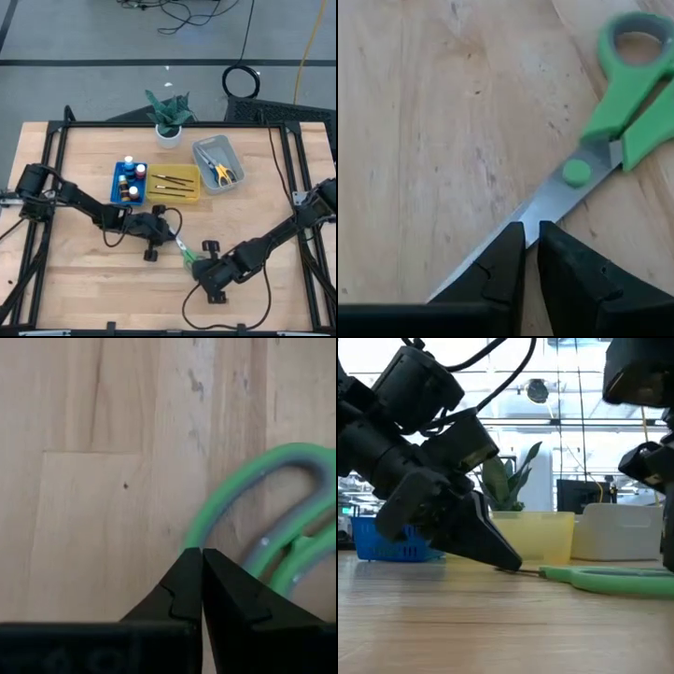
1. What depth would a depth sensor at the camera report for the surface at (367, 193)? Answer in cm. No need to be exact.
12 centimeters
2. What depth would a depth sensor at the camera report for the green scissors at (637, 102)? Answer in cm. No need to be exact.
12 centimeters
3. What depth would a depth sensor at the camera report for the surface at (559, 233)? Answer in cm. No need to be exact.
9 centimeters
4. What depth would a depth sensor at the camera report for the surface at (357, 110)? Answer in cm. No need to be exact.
15 centimeters
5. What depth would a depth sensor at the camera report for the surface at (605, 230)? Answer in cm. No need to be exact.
11 centimeters
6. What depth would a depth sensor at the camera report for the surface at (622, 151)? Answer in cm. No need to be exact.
12 centimeters
